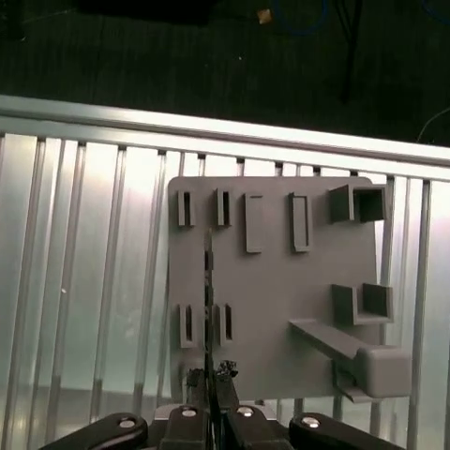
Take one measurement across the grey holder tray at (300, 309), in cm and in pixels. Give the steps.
Actual size ≈ 20.2 cm
Opposite edges: (169, 289), (389, 289)
Apparent size = 389 - 169 = 220 px
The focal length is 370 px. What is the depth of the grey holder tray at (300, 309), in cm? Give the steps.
Distance from the camera = focal length × actual size / apparent size = 370 × 20.2 / 220 = 34.0 cm
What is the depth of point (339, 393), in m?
0.365
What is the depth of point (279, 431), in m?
0.108
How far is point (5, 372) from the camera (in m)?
0.349
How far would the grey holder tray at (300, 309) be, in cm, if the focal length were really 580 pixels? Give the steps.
Distance from the camera = focal length × actual size / apparent size = 580 × 20.2 / 220 = 53.3 cm
